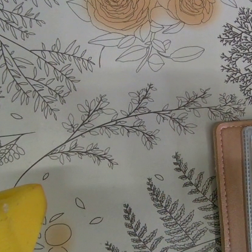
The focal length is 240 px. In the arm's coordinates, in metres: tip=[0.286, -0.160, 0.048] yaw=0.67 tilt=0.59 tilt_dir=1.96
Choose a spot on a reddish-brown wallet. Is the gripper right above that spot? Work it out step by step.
Reddish-brown wallet: pixel (231, 191)
Where the gripper would land: (150, 178)
Error right in the image ≈ 0.044 m
Error up in the image ≈ -0.008 m
Image right, in the arm's axes = (cos(yaw), sin(yaw)) = (cos(0.67), sin(0.67)) = (0.784, 0.621)
Image up, in the arm's axes = (-sin(yaw), cos(yaw)) = (-0.621, 0.784)
Move = error right · image right + error up · image up = 0.044 · (0.784, 0.621) + (-0.008) · (-0.621, 0.784) = (0.039, 0.021) m
Target = tip + move = (0.286, -0.160) + (0.039, 0.021) = (0.325, -0.139) m
Length of the move = √(0.039² + 0.021²) = 0.044 m
Lined up (within 0.02 m)? 0.044 ≥ 0.02, so no
